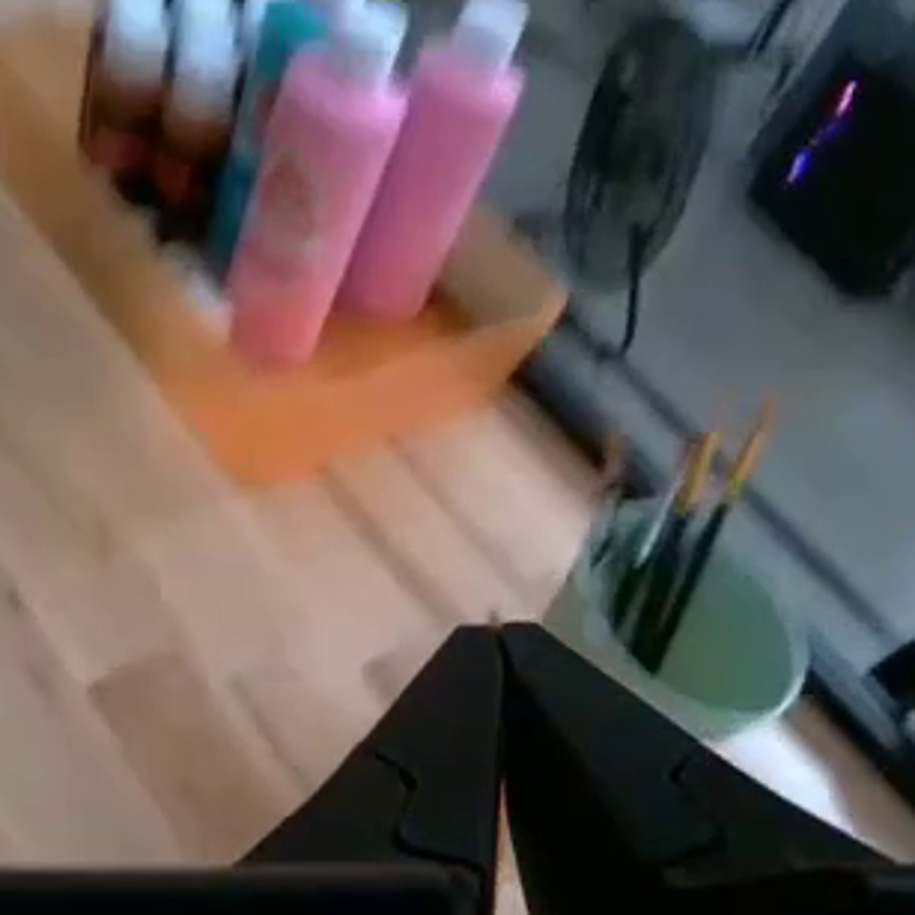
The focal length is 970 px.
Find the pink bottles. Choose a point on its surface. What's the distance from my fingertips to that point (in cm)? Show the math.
Where the fingertips would meet: at (512, 656), depth ≈ 10.9 cm
Pink bottles: at (356, 177), depth ≈ 38.7 cm
Ahead = object depth - fingertip depth = 38.7 - 10.9 = 27.8 cm
Right of the fingertips ≈ -3.6 cm
Down from the fingertips ≈ -14.4 cm
Distance = √(ahead² + right² + down²) = √(27.8² + (-3.6)² + (-14.4)²) = 31.5 cm
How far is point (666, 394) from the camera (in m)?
2.05
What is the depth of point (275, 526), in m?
0.41
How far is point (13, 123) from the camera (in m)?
0.44
